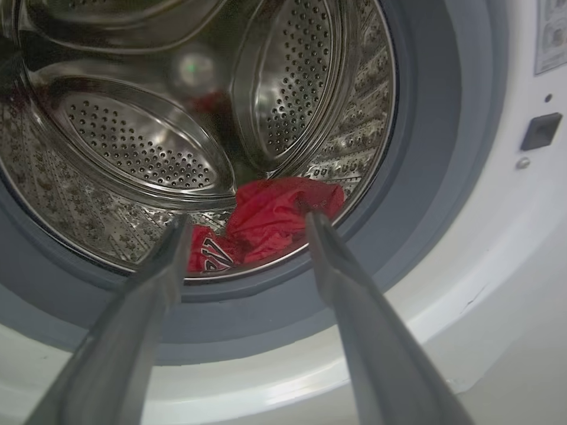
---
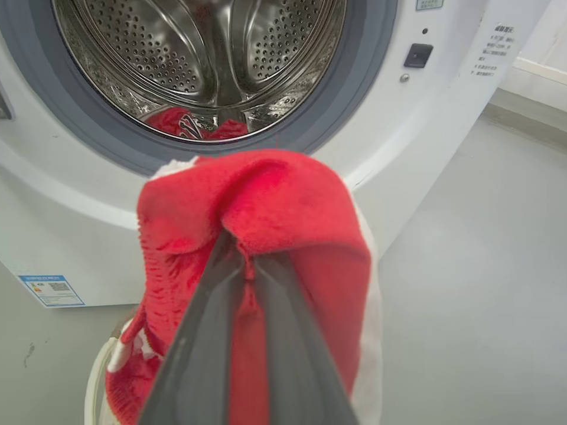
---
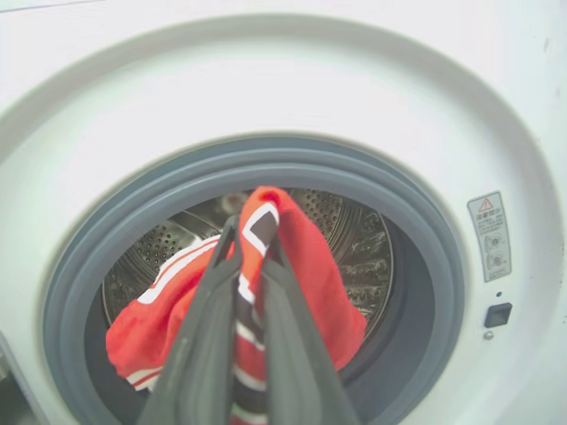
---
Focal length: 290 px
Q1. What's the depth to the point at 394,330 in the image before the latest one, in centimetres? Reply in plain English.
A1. The estimated depth of the point at 394,330 in the image before the latest one from the camera is 60.8 centimeters.

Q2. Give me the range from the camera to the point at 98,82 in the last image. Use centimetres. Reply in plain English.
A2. Looking through the camera, the point at 98,82 in the last image is about 14.3 centimeters away.

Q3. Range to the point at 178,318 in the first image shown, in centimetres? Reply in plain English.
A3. The distance between the lens and the point at 178,318 in the first image shown is 26.1 centimeters.

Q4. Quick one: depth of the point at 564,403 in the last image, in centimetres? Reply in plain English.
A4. As far as I can tell, the point at 564,403 in the last image is 32.3 centimeters from the camera.

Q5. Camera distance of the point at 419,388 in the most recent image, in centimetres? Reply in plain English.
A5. Looking through the camera, the point at 419,388 in the most recent image is about 28.6 centimeters away.

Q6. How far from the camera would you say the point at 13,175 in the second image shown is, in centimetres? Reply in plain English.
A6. The z-distance from the camera to the point at 13,175 in the second image shown is 28.0 centimeters.

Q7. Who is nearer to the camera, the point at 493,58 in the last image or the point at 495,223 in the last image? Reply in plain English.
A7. Checking the point at 493,58 in the last image against the point at 495,223 in the last image, the one with less depth is the point at 493,58 in the last image.

